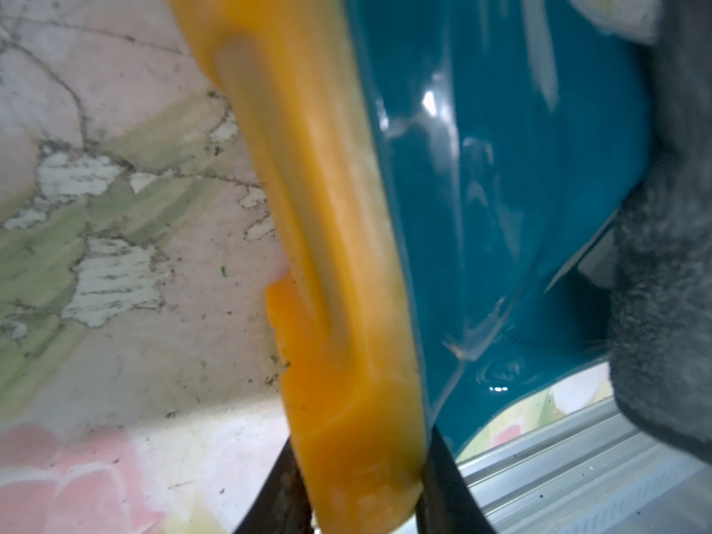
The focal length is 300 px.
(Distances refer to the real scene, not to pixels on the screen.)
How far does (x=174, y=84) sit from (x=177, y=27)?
0.014 metres

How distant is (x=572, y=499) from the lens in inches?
8.72

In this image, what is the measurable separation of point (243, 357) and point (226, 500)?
0.062m

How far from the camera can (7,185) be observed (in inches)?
3.20

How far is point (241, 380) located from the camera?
0.117 metres

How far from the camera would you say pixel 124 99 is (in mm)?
84

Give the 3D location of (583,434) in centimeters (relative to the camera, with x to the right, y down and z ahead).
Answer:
(16.2, 11.2, 21.2)

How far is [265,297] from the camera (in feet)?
0.357

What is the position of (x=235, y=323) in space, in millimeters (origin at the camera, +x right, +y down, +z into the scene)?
(-44, 19, 110)

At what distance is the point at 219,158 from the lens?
9.5 centimetres

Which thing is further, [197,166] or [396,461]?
[197,166]

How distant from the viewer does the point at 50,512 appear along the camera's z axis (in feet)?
0.350

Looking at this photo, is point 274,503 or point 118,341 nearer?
point 274,503

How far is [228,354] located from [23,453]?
2.58 inches

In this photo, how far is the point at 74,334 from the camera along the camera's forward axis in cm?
9.5

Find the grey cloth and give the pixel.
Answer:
[705, 277]

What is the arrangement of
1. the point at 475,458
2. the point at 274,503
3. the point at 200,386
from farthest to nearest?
the point at 475,458, the point at 200,386, the point at 274,503

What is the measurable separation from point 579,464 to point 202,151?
295 mm
